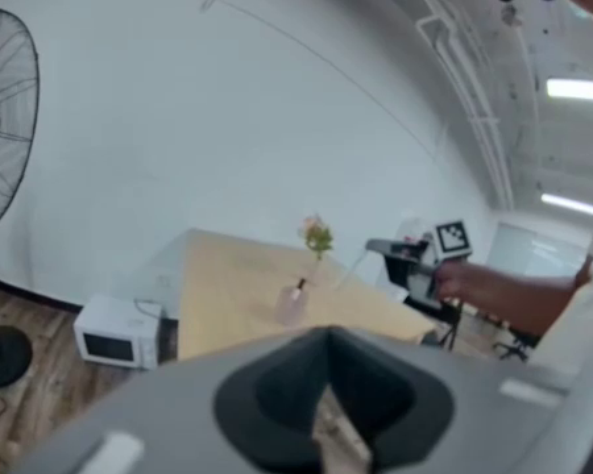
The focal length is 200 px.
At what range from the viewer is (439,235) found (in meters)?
0.288

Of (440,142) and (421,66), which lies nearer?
(421,66)

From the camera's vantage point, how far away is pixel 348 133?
4.578 ft

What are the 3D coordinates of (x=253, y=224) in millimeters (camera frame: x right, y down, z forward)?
(-282, -81, 1305)

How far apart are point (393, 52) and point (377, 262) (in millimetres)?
2188

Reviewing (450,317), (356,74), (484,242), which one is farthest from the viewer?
(484,242)

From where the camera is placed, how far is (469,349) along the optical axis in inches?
79.88

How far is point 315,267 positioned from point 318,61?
1.409 m

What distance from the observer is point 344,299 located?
0.824m

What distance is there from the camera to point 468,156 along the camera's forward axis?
2.444 m

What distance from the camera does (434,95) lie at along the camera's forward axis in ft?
5.604

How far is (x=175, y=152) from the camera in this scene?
3.231 feet

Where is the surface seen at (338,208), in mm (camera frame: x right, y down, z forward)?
(332, -229, 1558)

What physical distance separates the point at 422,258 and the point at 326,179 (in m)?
1.228

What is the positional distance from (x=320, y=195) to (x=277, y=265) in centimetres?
69.9

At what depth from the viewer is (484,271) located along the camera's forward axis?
0.247 metres

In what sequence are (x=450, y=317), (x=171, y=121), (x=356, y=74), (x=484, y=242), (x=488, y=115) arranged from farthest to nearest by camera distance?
1. (x=484, y=242)
2. (x=488, y=115)
3. (x=356, y=74)
4. (x=450, y=317)
5. (x=171, y=121)

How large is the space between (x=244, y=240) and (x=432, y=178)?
7.576 ft

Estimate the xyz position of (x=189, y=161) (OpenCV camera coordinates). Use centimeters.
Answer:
(-61.4, -41.7, 103.0)

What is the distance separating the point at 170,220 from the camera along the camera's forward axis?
1.079m

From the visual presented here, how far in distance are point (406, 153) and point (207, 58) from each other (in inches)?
73.99

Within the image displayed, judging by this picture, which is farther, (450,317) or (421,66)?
(421,66)

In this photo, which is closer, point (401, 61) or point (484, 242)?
point (401, 61)
